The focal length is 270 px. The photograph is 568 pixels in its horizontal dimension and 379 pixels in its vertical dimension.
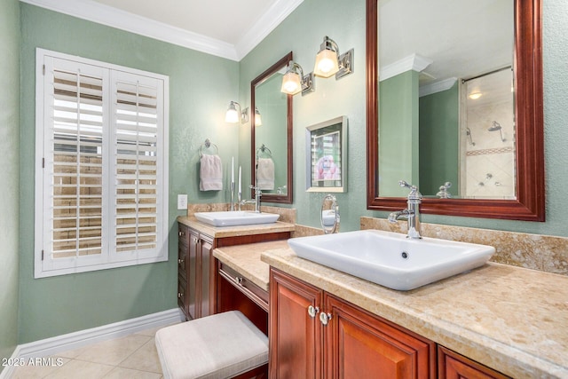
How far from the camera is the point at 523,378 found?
414 mm

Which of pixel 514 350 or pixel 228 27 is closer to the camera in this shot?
pixel 514 350

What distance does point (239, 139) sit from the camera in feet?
9.16

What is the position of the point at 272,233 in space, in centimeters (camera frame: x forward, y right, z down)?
(183, -8, 30)

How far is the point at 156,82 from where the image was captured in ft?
7.79

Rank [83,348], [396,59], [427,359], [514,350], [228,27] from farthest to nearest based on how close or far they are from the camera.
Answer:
[228,27] > [83,348] > [396,59] > [427,359] > [514,350]

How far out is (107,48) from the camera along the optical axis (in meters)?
2.19

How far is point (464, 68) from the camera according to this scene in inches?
41.8

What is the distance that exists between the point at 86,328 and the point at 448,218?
2.59 m

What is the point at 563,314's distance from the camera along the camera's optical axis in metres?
0.55

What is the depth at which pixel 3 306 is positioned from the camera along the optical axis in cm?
162

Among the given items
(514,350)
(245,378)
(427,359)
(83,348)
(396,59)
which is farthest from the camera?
(83,348)

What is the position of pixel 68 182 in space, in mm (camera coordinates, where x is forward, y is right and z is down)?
(2018, -1601, -53)

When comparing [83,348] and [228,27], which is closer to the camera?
[83,348]

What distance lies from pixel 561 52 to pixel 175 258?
2.65 m

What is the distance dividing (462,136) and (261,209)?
1.63m

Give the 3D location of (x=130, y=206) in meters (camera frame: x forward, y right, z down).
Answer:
(2.21, -1.26, 0.14)

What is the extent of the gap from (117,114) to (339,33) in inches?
70.5

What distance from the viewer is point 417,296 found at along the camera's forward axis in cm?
64

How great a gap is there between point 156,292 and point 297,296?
1.94m

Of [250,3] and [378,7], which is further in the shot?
[250,3]

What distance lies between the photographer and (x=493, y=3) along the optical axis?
98 centimetres

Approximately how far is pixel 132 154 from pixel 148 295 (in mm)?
1199
